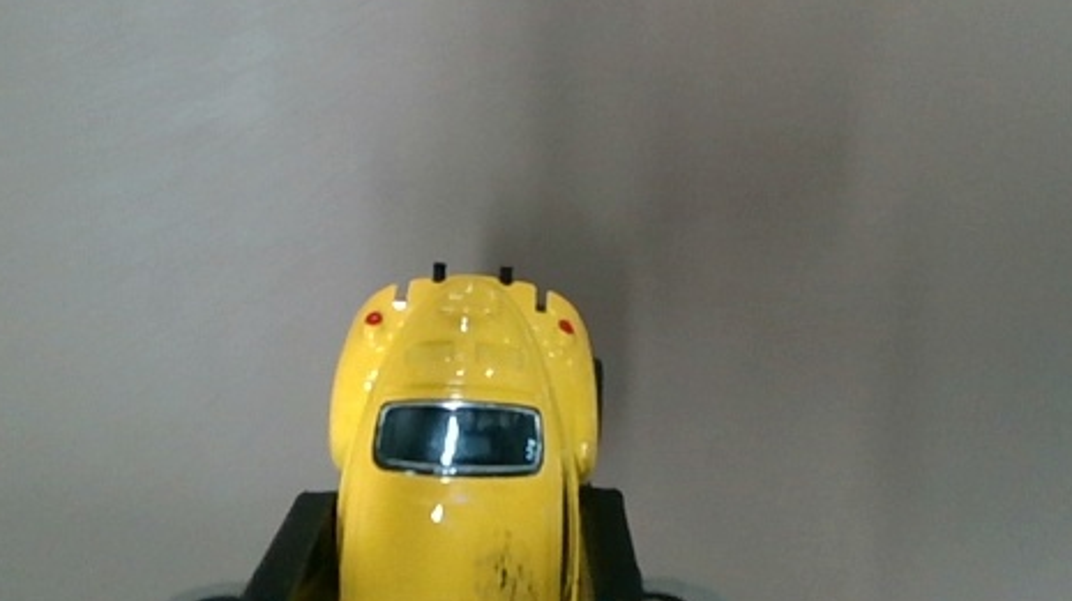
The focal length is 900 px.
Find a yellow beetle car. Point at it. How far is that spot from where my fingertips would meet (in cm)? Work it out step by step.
Where the fingertips would meet: at (456, 538), depth ≈ 16.4 cm
Yellow beetle car: at (459, 539), depth ≈ 13.3 cm
Forward = object depth − fingertip depth = 13.3 − 16.4 = -3.1 cm
Right of the fingertips ≈ 0.3 cm
Down from the fingertips ≈ -1.2 cm
Total distance = √(forward² + right² + down²) = √((-3.1)² + 0.3² + (-1.2)²) = 3.3 cm
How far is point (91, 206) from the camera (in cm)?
27.2
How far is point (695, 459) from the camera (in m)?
0.303
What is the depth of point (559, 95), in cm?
28.2
